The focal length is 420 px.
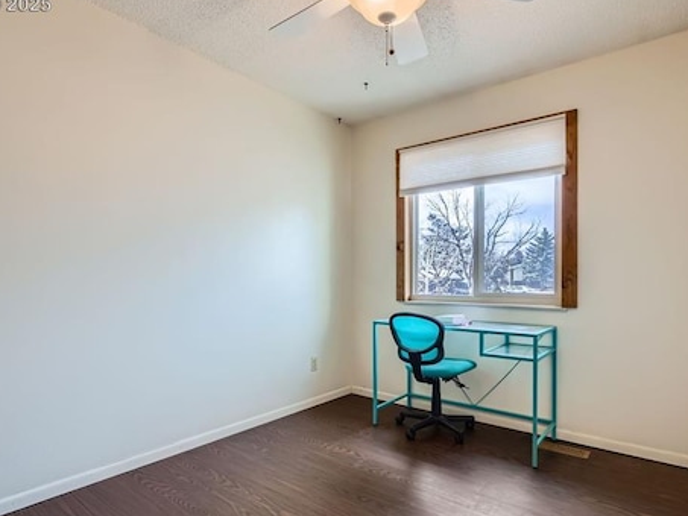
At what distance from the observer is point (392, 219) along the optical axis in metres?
3.84

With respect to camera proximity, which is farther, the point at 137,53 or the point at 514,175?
the point at 514,175

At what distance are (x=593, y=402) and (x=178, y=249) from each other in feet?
9.63

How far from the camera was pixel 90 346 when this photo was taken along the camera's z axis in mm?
2356

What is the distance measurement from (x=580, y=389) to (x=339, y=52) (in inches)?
109

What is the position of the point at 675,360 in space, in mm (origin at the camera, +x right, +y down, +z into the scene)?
(2005, 624, 2478)

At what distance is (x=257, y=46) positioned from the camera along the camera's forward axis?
2.80 m

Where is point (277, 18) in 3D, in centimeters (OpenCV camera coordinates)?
(-38, -136, 251)

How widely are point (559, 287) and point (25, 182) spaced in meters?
3.27

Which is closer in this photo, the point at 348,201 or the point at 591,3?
the point at 591,3

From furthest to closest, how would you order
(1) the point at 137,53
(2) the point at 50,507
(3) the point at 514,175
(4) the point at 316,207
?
(4) the point at 316,207 → (3) the point at 514,175 → (1) the point at 137,53 → (2) the point at 50,507

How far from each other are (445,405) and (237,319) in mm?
1850

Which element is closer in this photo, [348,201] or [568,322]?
[568,322]

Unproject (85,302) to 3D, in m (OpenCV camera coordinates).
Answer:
(-1.43, 0.25, 2.35)

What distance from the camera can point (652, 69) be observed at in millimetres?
2628

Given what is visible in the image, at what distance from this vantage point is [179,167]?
111 inches

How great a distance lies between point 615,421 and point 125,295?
3184 mm

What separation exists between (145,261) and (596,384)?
3020 millimetres

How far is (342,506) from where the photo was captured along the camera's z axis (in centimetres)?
205

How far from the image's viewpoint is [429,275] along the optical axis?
3698 mm

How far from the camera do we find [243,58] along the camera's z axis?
2962mm

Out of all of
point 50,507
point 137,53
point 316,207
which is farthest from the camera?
point 316,207

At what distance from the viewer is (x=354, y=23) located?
2.51 metres
